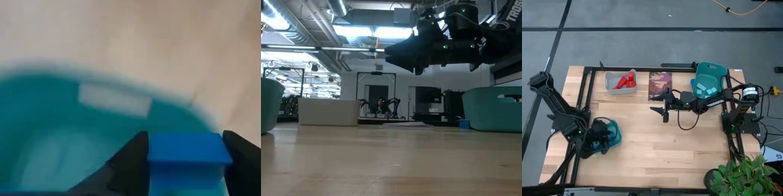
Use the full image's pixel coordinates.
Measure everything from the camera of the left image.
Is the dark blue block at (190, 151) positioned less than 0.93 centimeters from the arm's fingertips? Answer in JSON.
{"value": false}

